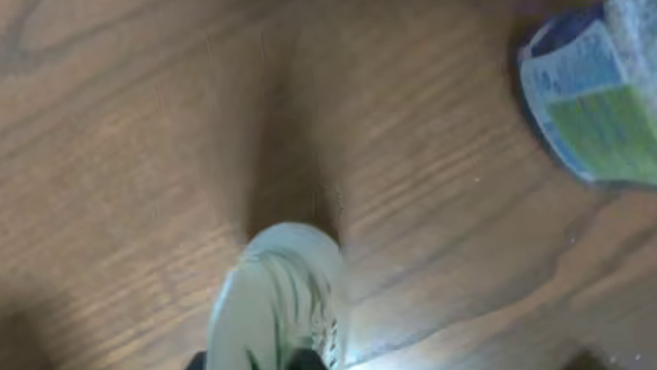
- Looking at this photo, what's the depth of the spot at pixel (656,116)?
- 6.5 in
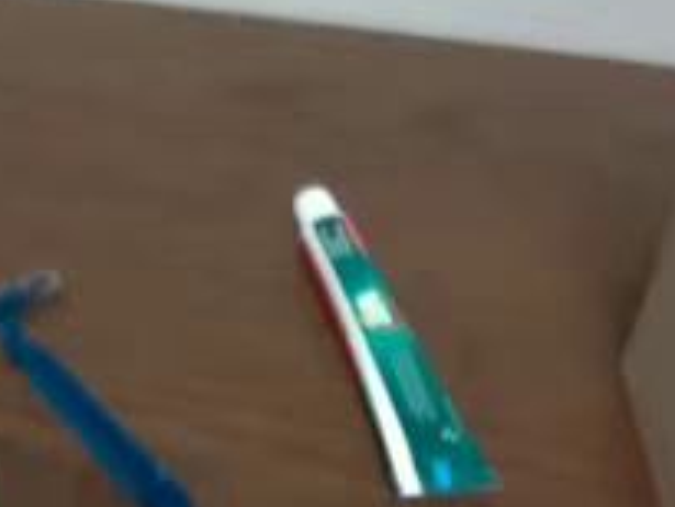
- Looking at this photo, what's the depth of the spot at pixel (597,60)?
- 24.2 in
